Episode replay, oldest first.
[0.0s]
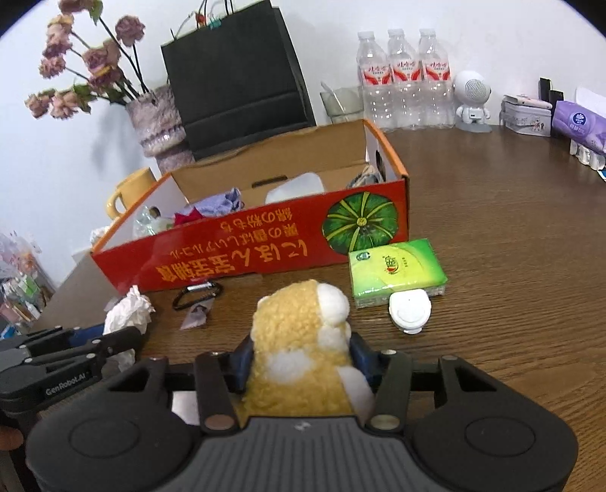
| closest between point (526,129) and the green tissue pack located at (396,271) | The green tissue pack located at (396,271). |
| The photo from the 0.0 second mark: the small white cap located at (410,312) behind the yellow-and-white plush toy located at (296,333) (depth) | 5.9 cm. |
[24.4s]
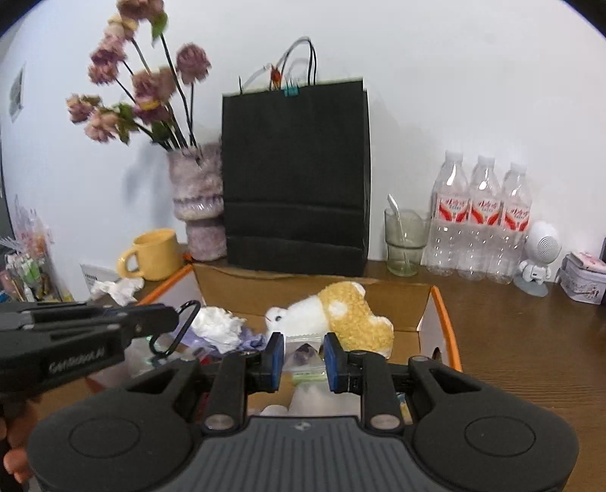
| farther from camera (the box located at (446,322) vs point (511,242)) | Point (511,242). |
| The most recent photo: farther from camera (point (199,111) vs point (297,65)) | Point (199,111). |
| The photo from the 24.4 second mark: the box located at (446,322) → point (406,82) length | 41.9 cm. |
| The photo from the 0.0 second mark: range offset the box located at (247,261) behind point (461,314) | 7.3 cm. |
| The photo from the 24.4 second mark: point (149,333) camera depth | 16.0 cm. |
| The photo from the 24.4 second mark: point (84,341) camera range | 9.2 cm. |
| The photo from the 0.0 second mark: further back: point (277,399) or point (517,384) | Point (517,384). |
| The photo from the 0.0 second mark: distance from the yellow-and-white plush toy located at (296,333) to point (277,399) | 3.0 cm. |
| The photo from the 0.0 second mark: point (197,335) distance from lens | 22.2 cm. |
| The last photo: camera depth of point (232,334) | 28.3 cm. |
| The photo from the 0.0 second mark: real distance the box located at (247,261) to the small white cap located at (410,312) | 14.5 cm. |
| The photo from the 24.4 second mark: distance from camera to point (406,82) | 39.7 cm. |
